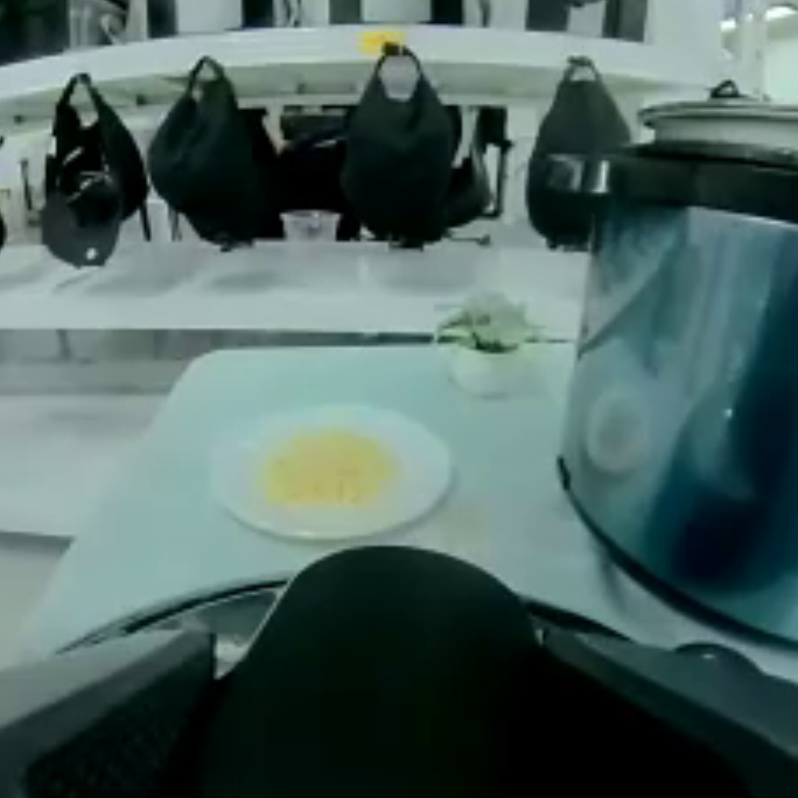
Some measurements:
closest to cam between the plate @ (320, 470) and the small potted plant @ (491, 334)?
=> When the plate @ (320, 470) and the small potted plant @ (491, 334) are compared by distance to the camera, the closer is the plate.
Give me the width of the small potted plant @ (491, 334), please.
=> The width of the small potted plant @ (491, 334) is 3.1 in.
